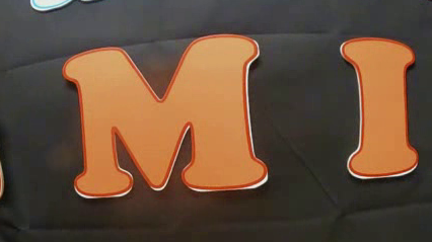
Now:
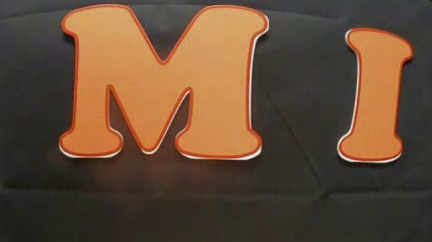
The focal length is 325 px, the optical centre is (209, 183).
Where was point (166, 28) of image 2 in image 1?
[160, 66]
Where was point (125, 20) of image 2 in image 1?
[120, 62]
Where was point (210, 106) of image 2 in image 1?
[211, 139]
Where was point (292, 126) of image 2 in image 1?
[297, 149]
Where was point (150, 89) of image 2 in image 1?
[152, 128]
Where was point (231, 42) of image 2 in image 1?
[224, 71]
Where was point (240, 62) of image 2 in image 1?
[236, 91]
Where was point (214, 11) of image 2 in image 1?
[203, 43]
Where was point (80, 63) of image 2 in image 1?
[84, 108]
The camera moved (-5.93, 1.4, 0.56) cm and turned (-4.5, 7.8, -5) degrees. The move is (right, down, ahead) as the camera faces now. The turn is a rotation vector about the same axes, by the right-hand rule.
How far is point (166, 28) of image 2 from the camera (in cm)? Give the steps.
Match in image 1: (160, 66)
Lens distortion: too large to triangulate
Depth by eye ≈ 48.6 cm
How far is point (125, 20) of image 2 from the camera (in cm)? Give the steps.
Match in image 1: (120, 62)
Lens distortion: too large to triangulate
Depth by eye ≈ 47.8 cm
